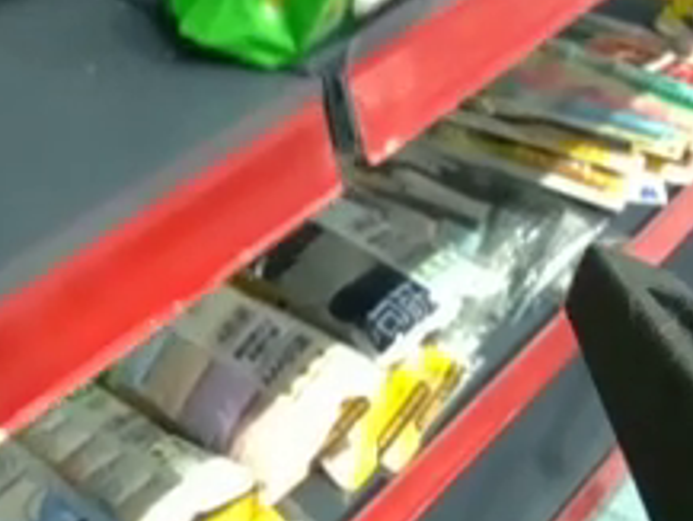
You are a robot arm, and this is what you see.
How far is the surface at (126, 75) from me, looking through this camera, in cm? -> Around 42.1 cm.
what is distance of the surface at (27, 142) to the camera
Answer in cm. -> Around 37.6 cm.
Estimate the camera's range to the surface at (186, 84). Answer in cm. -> Around 41.7 cm.
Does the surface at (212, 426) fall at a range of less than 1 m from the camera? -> Yes.
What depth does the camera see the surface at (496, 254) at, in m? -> Around 0.965 m.
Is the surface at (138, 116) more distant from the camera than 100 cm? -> No.
